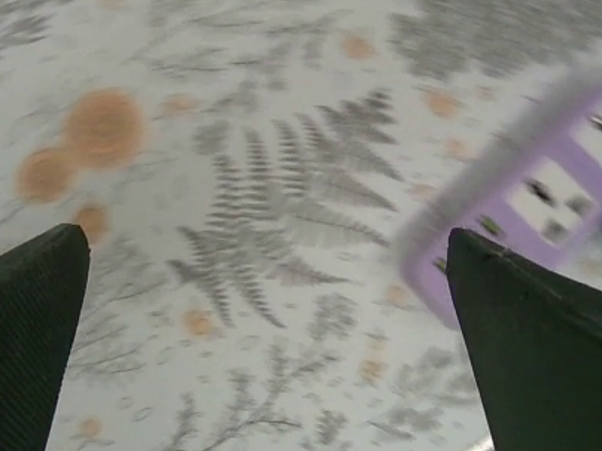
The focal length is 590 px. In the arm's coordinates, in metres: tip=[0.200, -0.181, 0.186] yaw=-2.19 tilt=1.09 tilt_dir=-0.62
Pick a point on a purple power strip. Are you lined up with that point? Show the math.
Purple power strip: at (598, 157)
Going straight down, the gripper lands at: (268, 269)
Offset right in the picture ≈ 0.170 m
Offset up in the picture ≈ 0.055 m
Picture right, in the arm's axes = (cos(yaw), sin(yaw)) = (cos(-2.19), sin(-2.19)) = (-0.580, -0.814)
Picture up, in the arm's axes = (-sin(yaw), cos(yaw)) = (0.814, -0.580)
Move = offset right · picture right + offset up · picture up = 0.170 · (-0.580, -0.814) + 0.055 · (0.814, -0.580) = (-0.054, -0.170) m
Target = tip + move = (0.200, -0.181) + (-0.054, -0.170) = (0.146, -0.351) m
Length of the move = √((-0.054)² + (-0.170)²) = 0.178 m
Lined up (within 0.02 m)? 0.178 ≥ 0.02, so no
